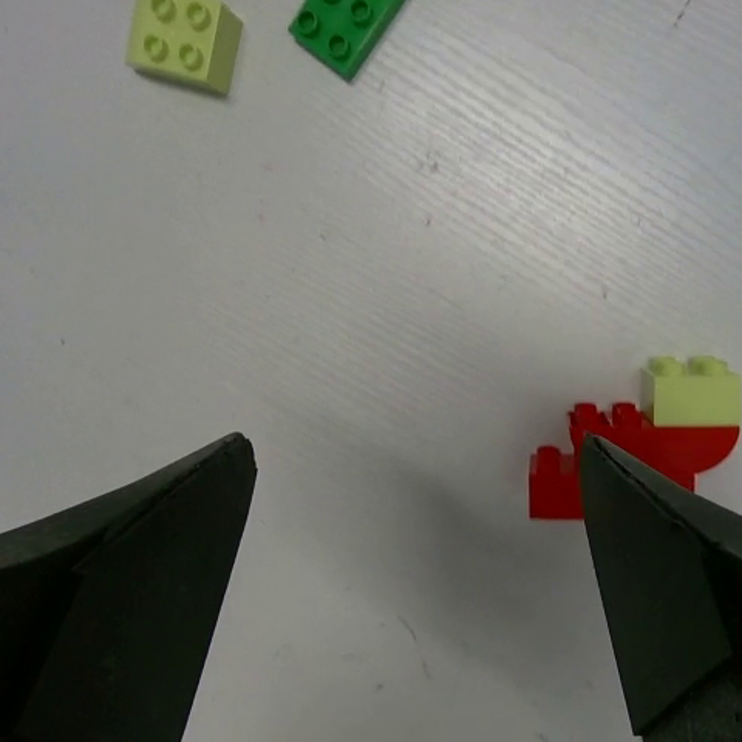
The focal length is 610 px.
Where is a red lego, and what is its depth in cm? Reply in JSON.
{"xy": [679, 452], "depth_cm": 23.1}
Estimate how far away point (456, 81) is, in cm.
25.3
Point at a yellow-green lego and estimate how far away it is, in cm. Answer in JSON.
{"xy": [184, 39], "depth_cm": 24.9}
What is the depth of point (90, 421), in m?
0.305
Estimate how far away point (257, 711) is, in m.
0.316
